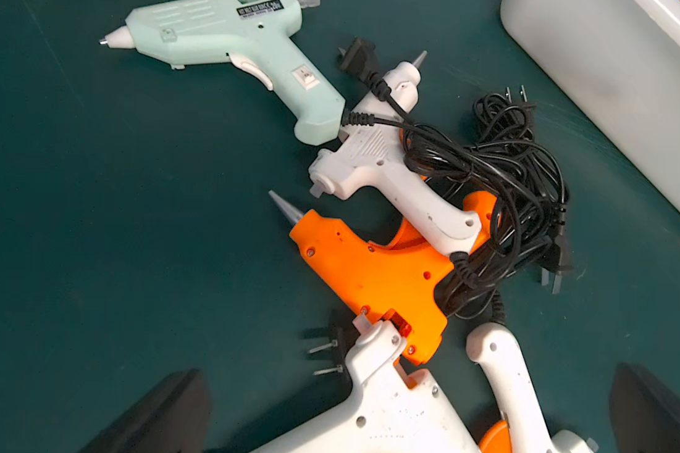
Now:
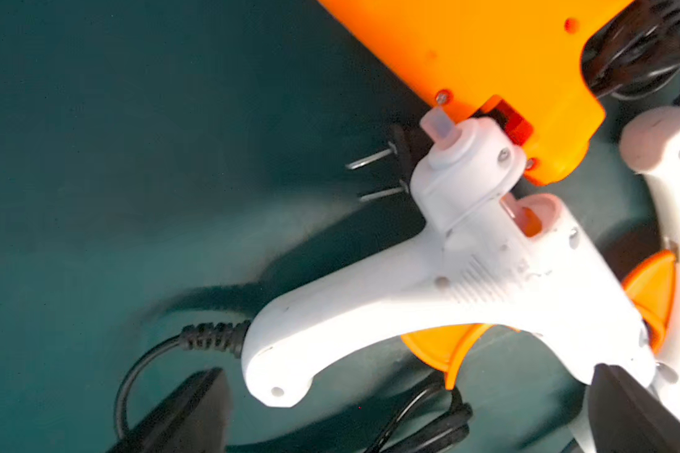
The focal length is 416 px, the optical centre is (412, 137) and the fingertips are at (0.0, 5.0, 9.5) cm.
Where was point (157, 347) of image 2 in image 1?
out of view
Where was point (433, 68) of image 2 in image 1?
[360, 293]
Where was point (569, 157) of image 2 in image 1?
[430, 344]
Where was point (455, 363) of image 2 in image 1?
out of view
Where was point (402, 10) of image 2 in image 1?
[346, 264]
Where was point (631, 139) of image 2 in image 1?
[470, 343]
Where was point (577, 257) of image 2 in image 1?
[438, 404]
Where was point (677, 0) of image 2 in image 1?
[464, 264]
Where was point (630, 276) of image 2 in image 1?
[483, 439]
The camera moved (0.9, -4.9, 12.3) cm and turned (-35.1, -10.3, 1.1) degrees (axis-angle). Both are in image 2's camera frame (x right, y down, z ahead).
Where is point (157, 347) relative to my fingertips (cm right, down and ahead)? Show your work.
In image 1: out of view, so can't triangulate
Estimated depth ≈ 13.2 cm
Right of the camera ≈ -8.1 cm
Down from the camera ≈ 6.2 cm
From the fingertips = (right, down, depth) − fingertips = (-8.1, 6.2, 13.2) − (0.0, 5.0, 9.5) = (-8.1, 1.2, 3.7) cm
Between the fingers? no
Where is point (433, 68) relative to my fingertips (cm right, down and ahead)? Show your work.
In image 1: (360, 293)
Lens distortion: small, but non-square pixels can throw off triangulation
Estimated depth ≈ 11.2 cm
Right of the camera ≈ 0.5 cm
Down from the camera ≈ -1.7 cm
From the fingertips = (right, down, depth) − fingertips = (0.5, -1.7, 11.2) − (0.0, 5.0, 9.5) = (0.5, -6.7, 1.7) cm
Between the fingers? no
